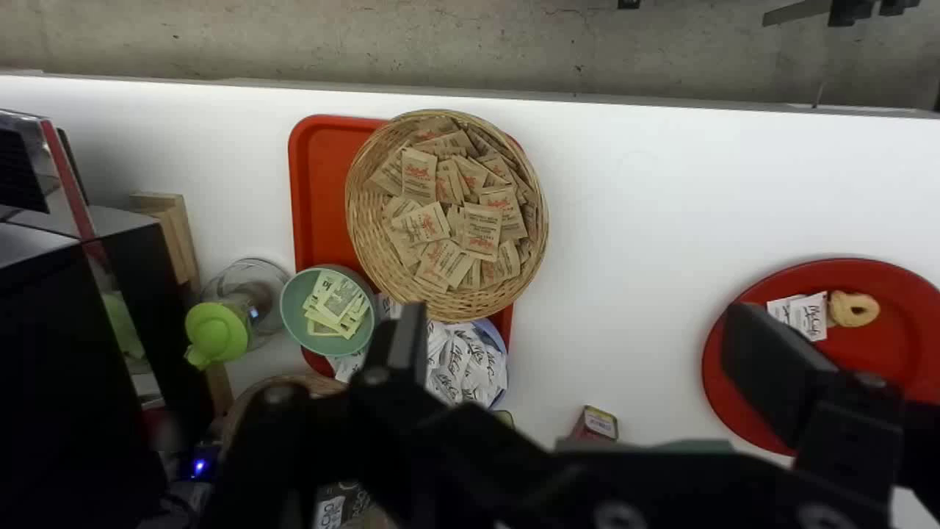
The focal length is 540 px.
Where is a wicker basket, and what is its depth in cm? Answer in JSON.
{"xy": [540, 228], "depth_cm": 55.7}
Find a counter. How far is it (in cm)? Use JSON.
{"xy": [625, 184], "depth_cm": 60.2}
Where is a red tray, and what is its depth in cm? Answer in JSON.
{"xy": [316, 175], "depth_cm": 67.2}
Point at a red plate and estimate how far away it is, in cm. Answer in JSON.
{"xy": [907, 308], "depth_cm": 58.1}
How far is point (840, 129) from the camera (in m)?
0.539
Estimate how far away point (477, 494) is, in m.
0.083
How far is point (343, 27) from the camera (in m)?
1.505
